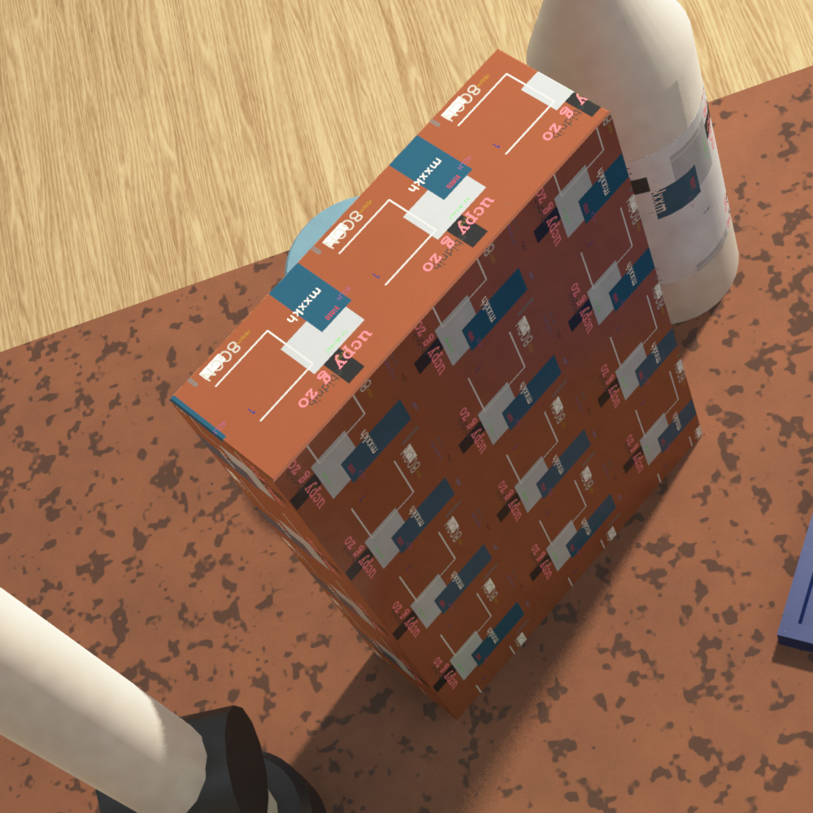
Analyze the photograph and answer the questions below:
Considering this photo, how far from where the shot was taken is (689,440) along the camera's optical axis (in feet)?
3.035

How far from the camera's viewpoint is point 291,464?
66.5cm

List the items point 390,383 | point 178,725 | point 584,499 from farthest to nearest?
point 584,499 → point 178,725 → point 390,383

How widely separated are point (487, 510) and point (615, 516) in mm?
126

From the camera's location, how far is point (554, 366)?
77.5cm

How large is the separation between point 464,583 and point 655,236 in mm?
202

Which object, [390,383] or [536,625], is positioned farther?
[536,625]

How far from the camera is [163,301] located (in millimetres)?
1065

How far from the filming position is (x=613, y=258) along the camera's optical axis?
762mm

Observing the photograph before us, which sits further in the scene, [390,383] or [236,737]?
[236,737]

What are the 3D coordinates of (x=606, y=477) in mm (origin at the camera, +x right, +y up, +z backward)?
(95, -34, -874)

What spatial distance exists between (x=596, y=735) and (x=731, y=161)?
1.086 ft

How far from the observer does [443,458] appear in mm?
746

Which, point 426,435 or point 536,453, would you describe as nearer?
point 426,435

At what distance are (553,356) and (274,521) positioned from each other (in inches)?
5.36

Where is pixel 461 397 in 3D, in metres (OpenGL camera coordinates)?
(0.022, 0.004, -0.730)

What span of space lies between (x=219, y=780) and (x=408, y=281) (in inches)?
9.40

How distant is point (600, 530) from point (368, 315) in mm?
262

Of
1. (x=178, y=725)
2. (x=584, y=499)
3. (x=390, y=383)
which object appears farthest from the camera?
(x=584, y=499)

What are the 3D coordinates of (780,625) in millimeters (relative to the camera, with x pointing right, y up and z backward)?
(176, -103, -862)

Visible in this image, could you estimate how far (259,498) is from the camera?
0.739 m

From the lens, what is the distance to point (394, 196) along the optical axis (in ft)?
2.318

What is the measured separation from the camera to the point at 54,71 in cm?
204.6
